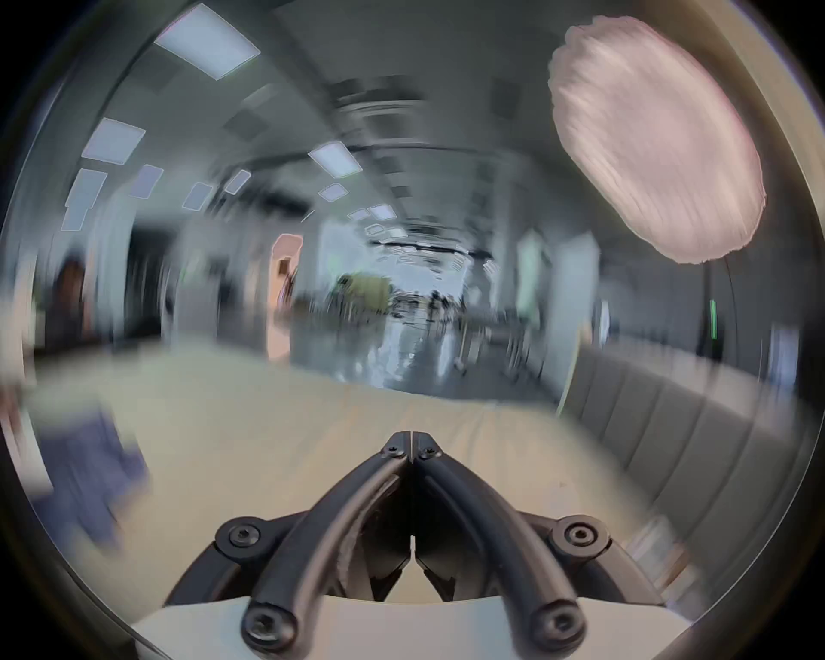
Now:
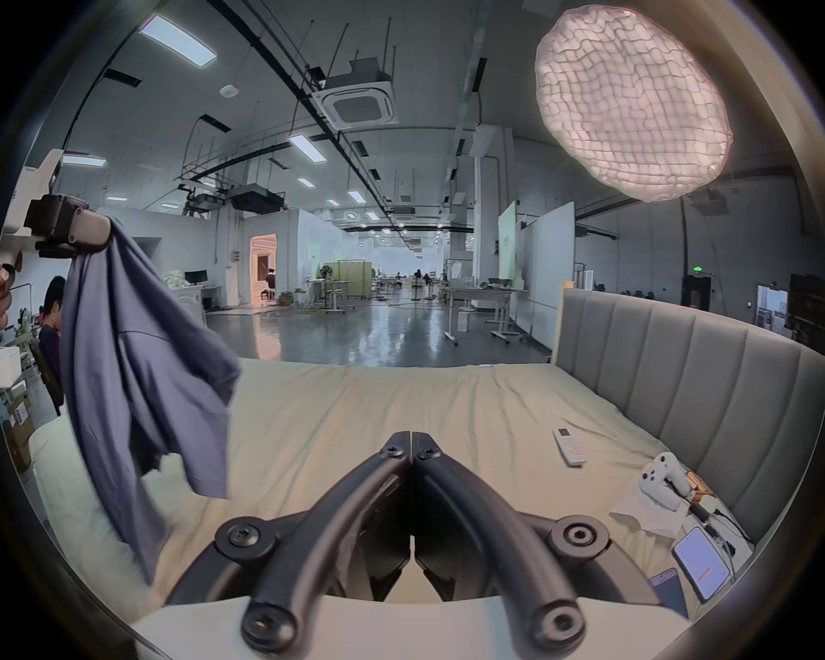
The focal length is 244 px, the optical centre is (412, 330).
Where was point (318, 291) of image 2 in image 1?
[335, 301]
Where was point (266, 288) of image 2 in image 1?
[283, 292]
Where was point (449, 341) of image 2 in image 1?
[457, 370]
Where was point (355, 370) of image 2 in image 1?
[359, 388]
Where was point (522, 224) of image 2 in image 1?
[545, 259]
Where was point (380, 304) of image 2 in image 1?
[395, 320]
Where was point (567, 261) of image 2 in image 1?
[586, 302]
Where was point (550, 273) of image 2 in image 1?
[566, 310]
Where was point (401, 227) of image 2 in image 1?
[422, 246]
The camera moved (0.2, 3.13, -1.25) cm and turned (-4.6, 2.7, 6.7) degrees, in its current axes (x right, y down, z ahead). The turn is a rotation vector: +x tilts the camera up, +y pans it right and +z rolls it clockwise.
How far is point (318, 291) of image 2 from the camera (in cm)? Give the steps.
In image 1: (335, 301)
Lens distortion: small
With the camera's turn undone = (335, 301) rotated by (4.6, -2.7, -6.7) degrees = (317, 290)
Parallax in x = 317 − 318 = -1 px, too small to triangulate
Depth ≈ 644.5 cm
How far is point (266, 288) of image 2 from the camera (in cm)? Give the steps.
In image 1: (283, 292)
Lens distortion: too large to triangulate
Depth ≈ 682.2 cm
